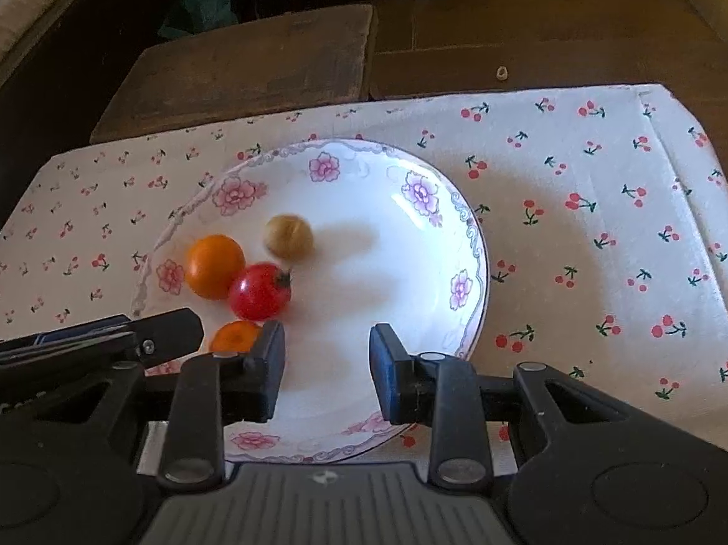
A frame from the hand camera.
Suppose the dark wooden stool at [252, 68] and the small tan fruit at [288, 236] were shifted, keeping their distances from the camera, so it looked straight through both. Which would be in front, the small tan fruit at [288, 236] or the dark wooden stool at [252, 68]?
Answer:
the small tan fruit
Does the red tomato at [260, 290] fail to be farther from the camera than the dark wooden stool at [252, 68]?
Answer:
yes
